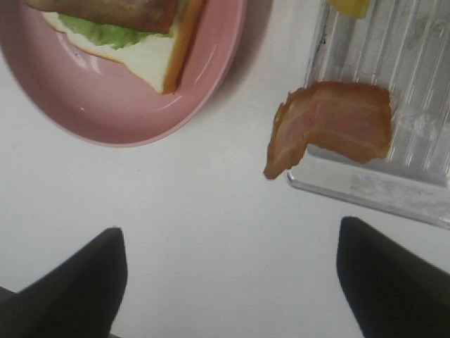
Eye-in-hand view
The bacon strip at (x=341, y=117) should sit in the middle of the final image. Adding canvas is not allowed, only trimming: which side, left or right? Left.
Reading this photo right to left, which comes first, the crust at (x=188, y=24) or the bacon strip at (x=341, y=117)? The bacon strip.
